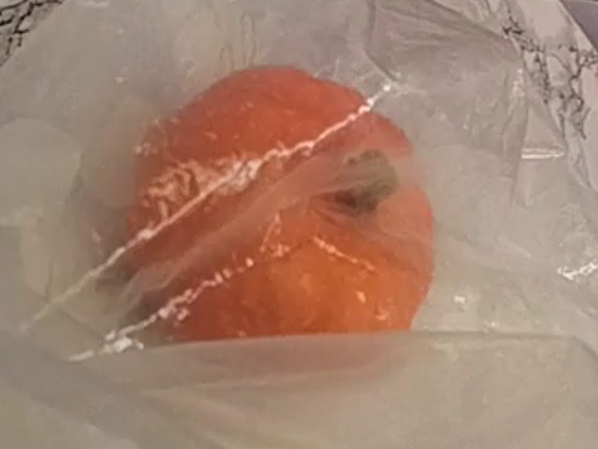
Prompt: If you stretched a string from the spot at [30, 83] straight to the spot at [17, 63], how long would it be? Tell me briefly.
Response: It comes to 1.0 centimeters.

Prompt: Depth comparison between the spot at [378, 322] and the spot at [30, 83]: which is farther? Tell me briefly.
Response: The spot at [30, 83] lies farther out.

Prompt: Figure out whether the spot at [65, 72] or the spot at [162, 245] is nearer the camera. Tell me briefly.
Response: The spot at [162, 245] is closer to the camera.

Prompt: Need depth of the spot at [28, 56] from the camera. Tell me briefly.
Response: The depth is 15.7 centimeters.

Prompt: Judging from the image, how far is the spot at [378, 322] from the spot at [4, 98]? Tell me briefly.
Response: Straight line: 10.9 centimeters.

Prompt: If you measured straight from the spot at [28, 56] to the spot at [65, 72] with a ruler, what would you get? Tell me briefly.
Response: I'd say 1.3 centimeters.

Prompt: Check: the spot at [17, 63] nearer than 6.3 centimeters to camera? Yes or no?
Response: No.

